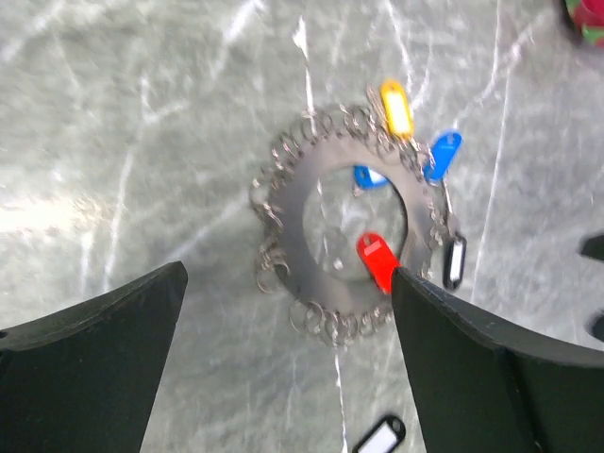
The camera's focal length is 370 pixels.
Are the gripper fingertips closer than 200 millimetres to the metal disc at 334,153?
Yes

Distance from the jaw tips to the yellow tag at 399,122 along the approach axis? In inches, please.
6.6 inches

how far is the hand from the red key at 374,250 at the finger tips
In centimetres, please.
13.7 centimetres

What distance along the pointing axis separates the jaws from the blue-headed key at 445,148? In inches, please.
5.7 inches

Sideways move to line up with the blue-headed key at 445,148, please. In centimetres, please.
Right: 11.4 centimetres

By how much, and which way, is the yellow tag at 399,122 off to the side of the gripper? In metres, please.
Right: 0.081 metres

